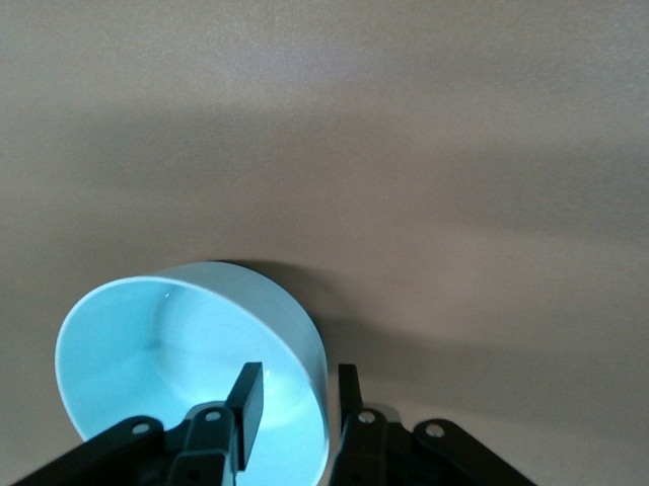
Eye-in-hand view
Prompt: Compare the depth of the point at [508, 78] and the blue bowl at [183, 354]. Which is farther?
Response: blue bowl at [183, 354]

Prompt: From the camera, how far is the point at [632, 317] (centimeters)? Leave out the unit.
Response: 14.8

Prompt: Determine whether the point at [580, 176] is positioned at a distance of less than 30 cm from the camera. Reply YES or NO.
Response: YES

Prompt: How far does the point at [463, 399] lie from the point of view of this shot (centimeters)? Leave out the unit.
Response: 17.5

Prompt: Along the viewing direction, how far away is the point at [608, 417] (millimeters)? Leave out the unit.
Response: 163

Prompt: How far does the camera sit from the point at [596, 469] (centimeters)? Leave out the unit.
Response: 17.2

